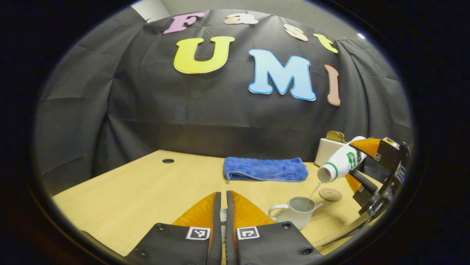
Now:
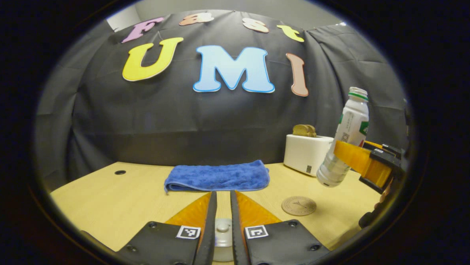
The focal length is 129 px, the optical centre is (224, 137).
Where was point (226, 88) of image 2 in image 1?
[276, 92]
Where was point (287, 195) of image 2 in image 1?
[321, 186]
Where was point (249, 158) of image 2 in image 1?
[288, 155]
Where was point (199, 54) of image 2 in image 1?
[252, 57]
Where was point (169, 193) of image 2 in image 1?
[229, 182]
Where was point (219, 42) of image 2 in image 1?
[268, 47]
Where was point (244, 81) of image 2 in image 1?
[292, 88]
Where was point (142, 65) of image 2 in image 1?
[196, 59]
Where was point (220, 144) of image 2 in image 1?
[267, 141]
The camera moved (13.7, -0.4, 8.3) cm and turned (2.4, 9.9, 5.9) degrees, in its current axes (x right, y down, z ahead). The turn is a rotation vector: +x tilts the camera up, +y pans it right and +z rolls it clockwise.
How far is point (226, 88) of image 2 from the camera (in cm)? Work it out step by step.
Match in image 1: (276, 92)
Lens distortion: too large to triangulate
Depth ≈ 57.7 cm
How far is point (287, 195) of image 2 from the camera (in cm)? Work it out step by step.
Match in image 1: (321, 186)
Lens distortion: too large to triangulate
Depth ≈ 32.5 cm
